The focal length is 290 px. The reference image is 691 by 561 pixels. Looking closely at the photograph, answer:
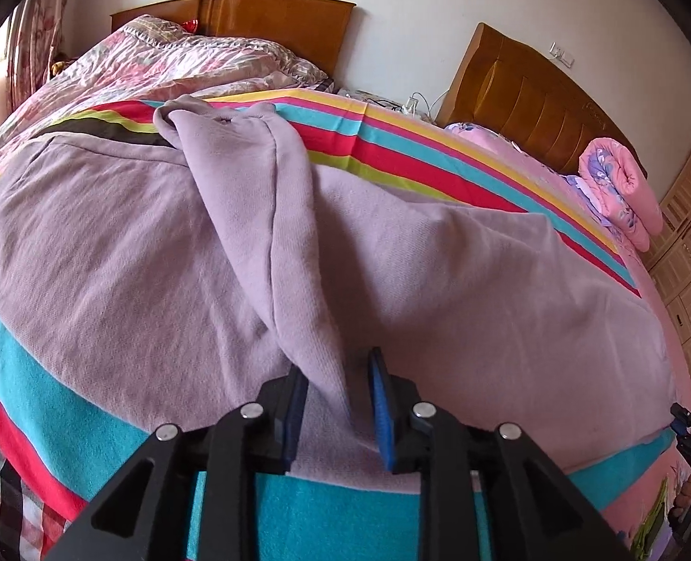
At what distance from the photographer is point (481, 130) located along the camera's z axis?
1.068 metres

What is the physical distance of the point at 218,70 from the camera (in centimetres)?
71.9

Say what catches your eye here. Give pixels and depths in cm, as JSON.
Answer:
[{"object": "bed", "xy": [341, 529], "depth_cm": 9.2}, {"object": "pants", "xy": [387, 279], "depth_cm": 13.9}]

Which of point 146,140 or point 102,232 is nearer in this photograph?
point 102,232

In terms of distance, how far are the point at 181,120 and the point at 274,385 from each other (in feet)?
0.785

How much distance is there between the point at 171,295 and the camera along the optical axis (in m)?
0.129

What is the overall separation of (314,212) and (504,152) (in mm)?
1184

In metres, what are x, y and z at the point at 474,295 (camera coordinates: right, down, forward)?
(0.078, 0.009, 0.161)

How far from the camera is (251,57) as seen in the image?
33.22 inches

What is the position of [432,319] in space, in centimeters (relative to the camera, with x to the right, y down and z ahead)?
(4.5, 2.0, 14.4)

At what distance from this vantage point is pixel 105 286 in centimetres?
11.2

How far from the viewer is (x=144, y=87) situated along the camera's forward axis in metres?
0.680

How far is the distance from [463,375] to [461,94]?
4.951ft

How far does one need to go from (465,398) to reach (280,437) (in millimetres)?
108

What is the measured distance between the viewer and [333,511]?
9.7 centimetres

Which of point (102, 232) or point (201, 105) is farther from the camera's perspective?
point (201, 105)

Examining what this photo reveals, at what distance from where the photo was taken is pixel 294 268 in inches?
4.70

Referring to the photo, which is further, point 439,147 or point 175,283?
point 439,147
